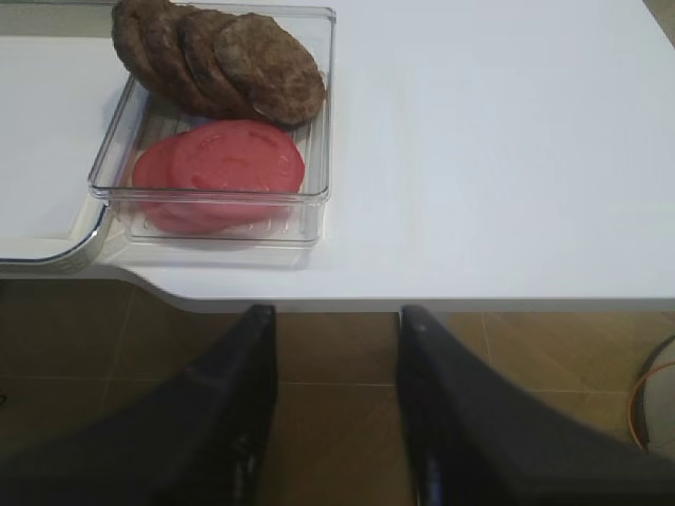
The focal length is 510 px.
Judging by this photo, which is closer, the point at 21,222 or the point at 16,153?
the point at 21,222

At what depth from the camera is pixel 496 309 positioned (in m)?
0.314

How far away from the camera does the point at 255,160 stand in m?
0.330

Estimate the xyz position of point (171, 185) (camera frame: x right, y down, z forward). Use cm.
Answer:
(-10.3, -3.2, 31.3)

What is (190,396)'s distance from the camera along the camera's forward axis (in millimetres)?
76

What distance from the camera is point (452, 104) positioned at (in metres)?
0.413

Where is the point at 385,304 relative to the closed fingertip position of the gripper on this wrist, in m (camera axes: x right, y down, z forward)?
(0.028, 0.015, 0.187)

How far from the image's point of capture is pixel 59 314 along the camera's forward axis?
117.4 centimetres

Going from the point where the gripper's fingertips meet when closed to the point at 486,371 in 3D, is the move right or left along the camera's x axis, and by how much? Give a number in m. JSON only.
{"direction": "right", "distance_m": 0.025}

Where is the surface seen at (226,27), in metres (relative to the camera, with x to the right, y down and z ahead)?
(-0.076, -0.140, 0.346)

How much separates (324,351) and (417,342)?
1073 millimetres

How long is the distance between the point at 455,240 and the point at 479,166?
2.87 inches

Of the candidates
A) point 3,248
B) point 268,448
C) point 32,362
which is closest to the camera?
point 3,248

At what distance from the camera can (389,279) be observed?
315 millimetres

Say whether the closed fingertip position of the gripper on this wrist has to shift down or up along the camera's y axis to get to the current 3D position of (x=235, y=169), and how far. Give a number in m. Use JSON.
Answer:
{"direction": "up", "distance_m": 0.068}

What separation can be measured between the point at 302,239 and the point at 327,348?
860 mm

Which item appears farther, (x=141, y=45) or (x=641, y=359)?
(x=641, y=359)

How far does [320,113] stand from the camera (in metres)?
0.392

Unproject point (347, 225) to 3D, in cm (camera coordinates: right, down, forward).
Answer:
(0.5, -0.8, 33.9)

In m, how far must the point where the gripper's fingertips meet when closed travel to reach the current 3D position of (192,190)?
0.191

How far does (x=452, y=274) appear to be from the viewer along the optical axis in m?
0.319

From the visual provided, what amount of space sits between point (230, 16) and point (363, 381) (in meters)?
0.878

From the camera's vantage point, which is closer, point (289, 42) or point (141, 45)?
point (141, 45)

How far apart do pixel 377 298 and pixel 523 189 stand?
139 mm

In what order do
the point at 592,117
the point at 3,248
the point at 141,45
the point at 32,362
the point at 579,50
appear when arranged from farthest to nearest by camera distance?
the point at 32,362, the point at 579,50, the point at 592,117, the point at 141,45, the point at 3,248

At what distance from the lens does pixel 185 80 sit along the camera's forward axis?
0.334 m

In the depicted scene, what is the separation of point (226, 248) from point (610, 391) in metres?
1.094
